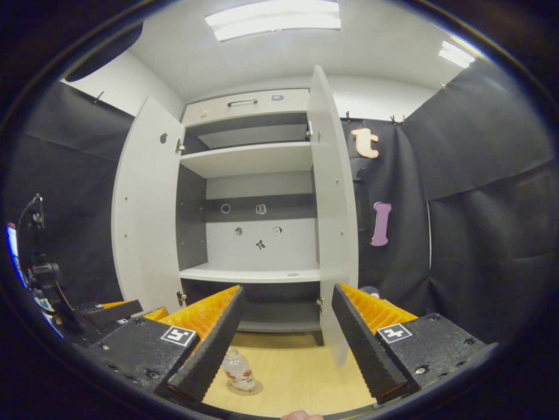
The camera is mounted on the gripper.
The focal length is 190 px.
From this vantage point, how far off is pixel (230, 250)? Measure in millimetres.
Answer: Maybe 810 mm.
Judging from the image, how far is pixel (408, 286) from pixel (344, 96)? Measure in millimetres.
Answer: My estimate is 1818 mm.
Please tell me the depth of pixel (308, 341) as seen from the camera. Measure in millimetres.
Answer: Around 527 mm.
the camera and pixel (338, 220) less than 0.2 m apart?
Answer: No
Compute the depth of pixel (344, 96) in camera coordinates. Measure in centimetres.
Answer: Around 132.4 cm.
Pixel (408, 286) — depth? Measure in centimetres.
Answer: It's roughly 95.1 cm from the lens.
